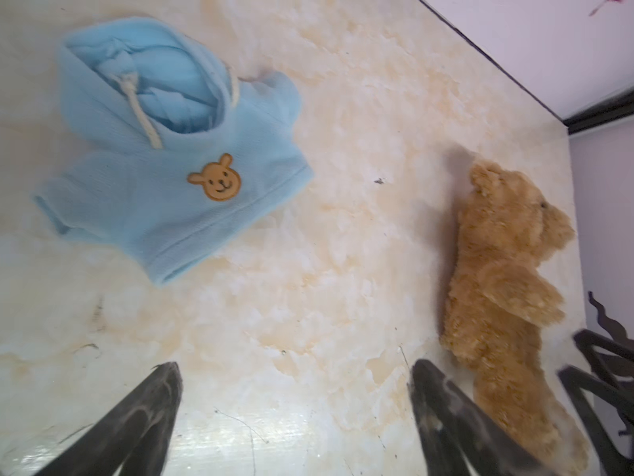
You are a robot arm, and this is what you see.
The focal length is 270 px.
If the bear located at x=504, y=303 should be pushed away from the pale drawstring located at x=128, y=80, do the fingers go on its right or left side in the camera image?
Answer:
Left.
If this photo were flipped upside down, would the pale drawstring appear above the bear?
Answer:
No.
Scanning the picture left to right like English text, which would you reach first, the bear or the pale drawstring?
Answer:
The pale drawstring.
